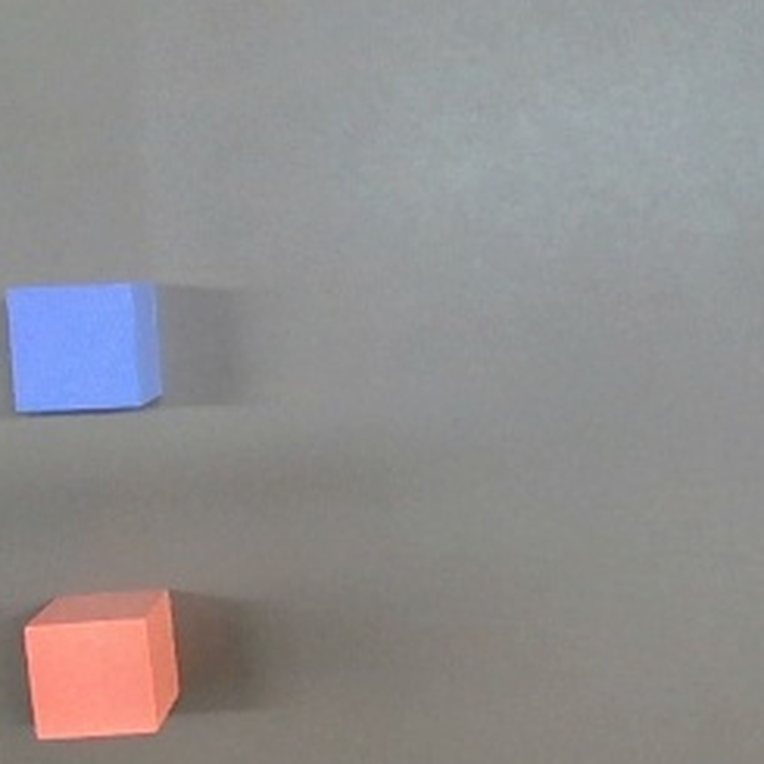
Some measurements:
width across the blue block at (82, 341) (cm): 6.9
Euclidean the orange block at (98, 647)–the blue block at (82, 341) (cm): 15.3
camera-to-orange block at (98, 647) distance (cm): 60.4
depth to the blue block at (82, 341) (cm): 58.1
